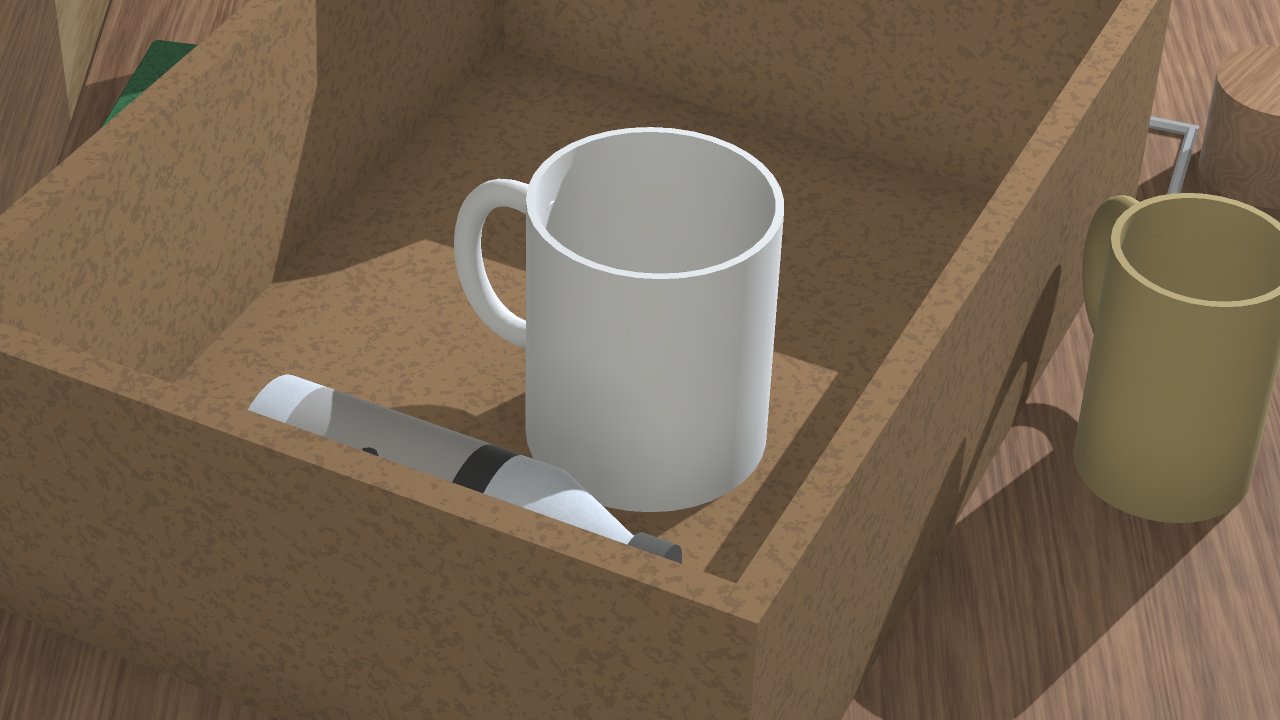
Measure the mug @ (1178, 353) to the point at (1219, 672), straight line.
Taking depth into account, the mug @ (1178, 353) and the point at (1219, 672) are 10.9cm apart.
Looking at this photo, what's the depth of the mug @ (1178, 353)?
The mug @ (1178, 353) has a depth from the camera of 90.2cm.
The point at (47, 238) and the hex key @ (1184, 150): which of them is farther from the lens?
When the point at (47, 238) and the hex key @ (1184, 150) are compared by camera distance, the farther is the hex key @ (1184, 150).
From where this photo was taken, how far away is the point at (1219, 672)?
In this image, the depth of the point at (1219, 672) is roughly 89.3cm.
